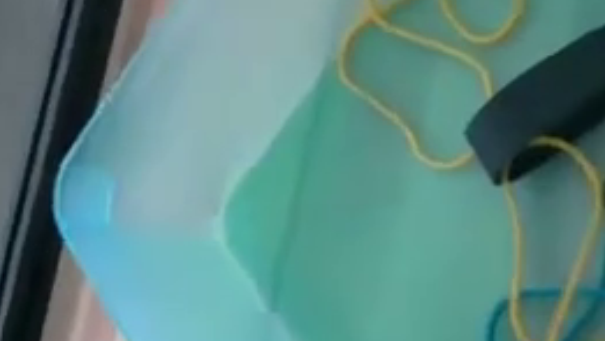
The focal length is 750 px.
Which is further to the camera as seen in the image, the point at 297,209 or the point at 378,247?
the point at 297,209

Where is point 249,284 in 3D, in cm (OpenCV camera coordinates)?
(-2.0, 4.5, 29.7)

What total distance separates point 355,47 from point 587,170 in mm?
105

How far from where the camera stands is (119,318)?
0.778ft

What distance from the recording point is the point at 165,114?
27.8 centimetres

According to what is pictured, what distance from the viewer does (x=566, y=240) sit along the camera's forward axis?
219mm

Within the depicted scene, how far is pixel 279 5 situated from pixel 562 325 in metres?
0.14

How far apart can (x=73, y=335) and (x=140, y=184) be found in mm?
112

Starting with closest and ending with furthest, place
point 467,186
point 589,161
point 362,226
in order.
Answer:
point 589,161 → point 467,186 → point 362,226

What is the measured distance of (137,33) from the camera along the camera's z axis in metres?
0.37

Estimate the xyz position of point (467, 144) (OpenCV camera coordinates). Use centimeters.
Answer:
(5.5, -0.9, 24.8)

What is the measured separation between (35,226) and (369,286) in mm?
185

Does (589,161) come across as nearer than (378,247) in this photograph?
Yes

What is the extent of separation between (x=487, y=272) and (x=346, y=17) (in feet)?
0.37

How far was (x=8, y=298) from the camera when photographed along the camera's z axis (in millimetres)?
371

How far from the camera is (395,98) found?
0.889ft

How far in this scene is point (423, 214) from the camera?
25.4 cm

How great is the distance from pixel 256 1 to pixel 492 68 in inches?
3.26

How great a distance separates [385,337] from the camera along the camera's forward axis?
253 mm

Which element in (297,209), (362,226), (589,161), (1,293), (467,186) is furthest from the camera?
(1,293)

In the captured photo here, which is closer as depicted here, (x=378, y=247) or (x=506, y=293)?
(x=506, y=293)

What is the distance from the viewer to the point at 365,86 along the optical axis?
0.28 meters

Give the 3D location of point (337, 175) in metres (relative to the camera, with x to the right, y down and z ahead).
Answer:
(0.014, 0.002, 0.281)
